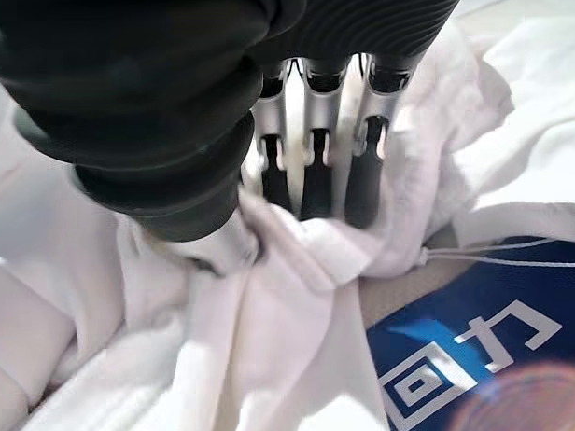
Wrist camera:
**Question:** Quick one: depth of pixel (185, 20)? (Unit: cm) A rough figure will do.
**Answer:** approximately 4 centimeters

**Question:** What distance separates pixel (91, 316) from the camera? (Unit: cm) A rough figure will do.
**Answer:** approximately 8 centimeters

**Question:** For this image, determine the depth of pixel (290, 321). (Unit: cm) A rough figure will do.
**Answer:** approximately 9 centimeters

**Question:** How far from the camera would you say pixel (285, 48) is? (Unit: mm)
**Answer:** approximately 83 millimeters

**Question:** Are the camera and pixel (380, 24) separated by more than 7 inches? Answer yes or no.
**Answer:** no

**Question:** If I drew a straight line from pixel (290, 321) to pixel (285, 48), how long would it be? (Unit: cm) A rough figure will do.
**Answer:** approximately 8 centimeters

